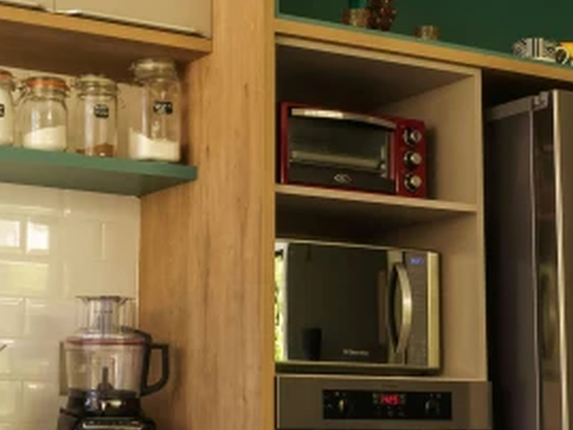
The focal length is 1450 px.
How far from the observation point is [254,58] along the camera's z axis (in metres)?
3.27

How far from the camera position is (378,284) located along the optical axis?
3440mm

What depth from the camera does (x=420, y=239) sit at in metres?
3.72

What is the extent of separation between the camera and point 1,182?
344 centimetres

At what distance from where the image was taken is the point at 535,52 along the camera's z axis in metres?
3.81

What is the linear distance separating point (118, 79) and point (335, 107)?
589 millimetres

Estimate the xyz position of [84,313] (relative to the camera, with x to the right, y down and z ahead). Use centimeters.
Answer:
(-49, 24, 349)

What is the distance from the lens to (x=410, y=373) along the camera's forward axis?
11.5 ft

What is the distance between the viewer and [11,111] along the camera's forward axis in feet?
10.9

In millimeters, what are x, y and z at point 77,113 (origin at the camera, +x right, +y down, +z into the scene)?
(-513, -248, 3551)

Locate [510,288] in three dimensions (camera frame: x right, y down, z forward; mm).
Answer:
(552, 182, 3596)

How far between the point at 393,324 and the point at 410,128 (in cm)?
50

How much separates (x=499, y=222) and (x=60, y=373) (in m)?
1.16

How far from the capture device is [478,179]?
141 inches

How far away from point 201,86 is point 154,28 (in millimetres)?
197

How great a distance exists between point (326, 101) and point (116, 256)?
72cm

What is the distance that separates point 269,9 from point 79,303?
0.86m

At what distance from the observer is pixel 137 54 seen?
3443 millimetres
